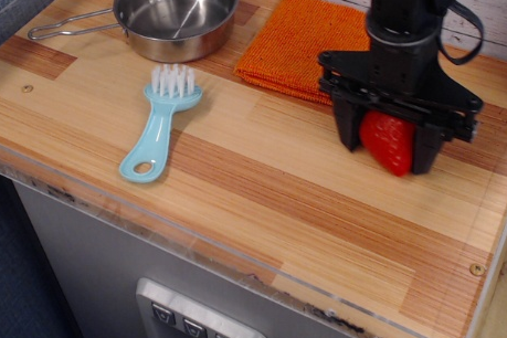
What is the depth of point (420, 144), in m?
0.408
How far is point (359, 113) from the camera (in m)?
0.440
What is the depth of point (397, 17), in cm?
35.7
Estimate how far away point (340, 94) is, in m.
0.419
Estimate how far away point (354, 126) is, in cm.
43.7
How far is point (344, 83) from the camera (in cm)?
42.2
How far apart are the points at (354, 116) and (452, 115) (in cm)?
6.1
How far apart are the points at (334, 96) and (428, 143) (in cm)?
6.4
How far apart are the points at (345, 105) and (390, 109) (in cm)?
2.8
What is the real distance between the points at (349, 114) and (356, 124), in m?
0.018
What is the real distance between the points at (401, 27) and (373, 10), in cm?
1.8
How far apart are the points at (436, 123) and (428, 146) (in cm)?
1.8
